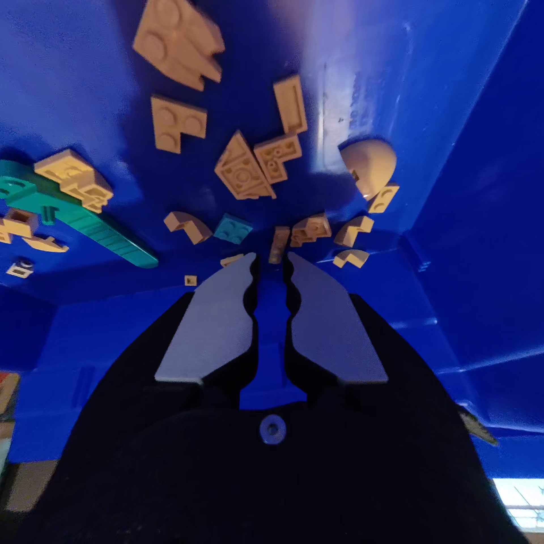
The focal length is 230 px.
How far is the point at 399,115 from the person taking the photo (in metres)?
0.08

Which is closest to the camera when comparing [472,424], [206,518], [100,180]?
[206,518]

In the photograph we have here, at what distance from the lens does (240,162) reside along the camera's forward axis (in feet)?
0.29

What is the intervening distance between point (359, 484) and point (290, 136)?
93mm

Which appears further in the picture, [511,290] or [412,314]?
[412,314]

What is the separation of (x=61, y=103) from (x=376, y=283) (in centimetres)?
16.3

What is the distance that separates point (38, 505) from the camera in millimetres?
42

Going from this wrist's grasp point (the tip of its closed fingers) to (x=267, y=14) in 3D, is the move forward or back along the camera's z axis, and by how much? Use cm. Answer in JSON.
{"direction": "back", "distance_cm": 8.7}

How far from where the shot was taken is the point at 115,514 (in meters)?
0.04

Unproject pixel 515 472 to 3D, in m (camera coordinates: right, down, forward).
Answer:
(0.213, 0.175, 0.199)

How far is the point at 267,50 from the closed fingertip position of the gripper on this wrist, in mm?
96

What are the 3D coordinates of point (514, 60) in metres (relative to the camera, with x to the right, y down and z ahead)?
(0.069, -0.060, 0.065)

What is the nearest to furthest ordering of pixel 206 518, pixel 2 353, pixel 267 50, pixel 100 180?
pixel 206 518, pixel 267 50, pixel 100 180, pixel 2 353

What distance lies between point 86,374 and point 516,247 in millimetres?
235

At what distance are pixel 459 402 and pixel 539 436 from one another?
0.19 meters

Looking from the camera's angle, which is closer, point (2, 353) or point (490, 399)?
point (490, 399)

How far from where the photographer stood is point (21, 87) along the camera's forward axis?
65 mm

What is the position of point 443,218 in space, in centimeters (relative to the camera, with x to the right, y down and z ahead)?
(8.0, -2.5, 10.7)

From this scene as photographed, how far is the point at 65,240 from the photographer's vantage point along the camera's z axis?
0.12 m

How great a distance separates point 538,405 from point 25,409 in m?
0.27

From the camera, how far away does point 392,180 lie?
0.341 feet

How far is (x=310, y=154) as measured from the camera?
0.295ft

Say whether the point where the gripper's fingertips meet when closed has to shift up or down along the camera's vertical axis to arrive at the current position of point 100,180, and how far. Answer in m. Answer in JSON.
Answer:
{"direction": "up", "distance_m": 0.026}

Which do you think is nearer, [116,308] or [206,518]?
[206,518]

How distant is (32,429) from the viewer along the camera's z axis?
147mm

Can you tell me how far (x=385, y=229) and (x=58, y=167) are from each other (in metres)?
0.15

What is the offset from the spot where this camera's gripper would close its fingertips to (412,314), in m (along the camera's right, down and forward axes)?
(0.083, 0.035, -0.010)
